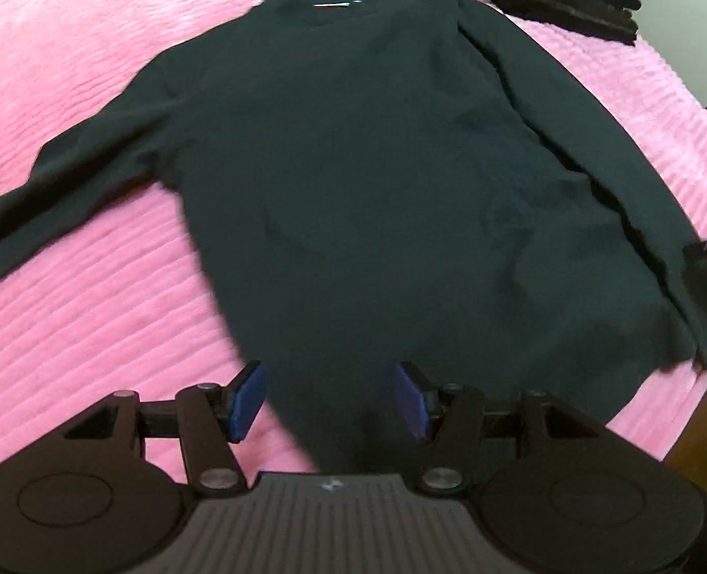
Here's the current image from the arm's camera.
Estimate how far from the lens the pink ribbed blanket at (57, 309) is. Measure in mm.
Depth: 231mm.
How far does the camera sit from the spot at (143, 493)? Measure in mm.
It's about 53mm away.
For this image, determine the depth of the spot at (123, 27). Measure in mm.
That's 349mm.
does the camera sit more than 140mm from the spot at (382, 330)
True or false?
true
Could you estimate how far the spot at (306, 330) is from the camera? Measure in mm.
Depth: 244mm.
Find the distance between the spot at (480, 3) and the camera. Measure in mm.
Its depth is about 411mm.
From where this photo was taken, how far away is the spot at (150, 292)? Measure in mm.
The camera is 244mm from the spot at (150, 292).
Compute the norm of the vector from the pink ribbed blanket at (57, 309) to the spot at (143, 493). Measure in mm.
Close to 263mm.
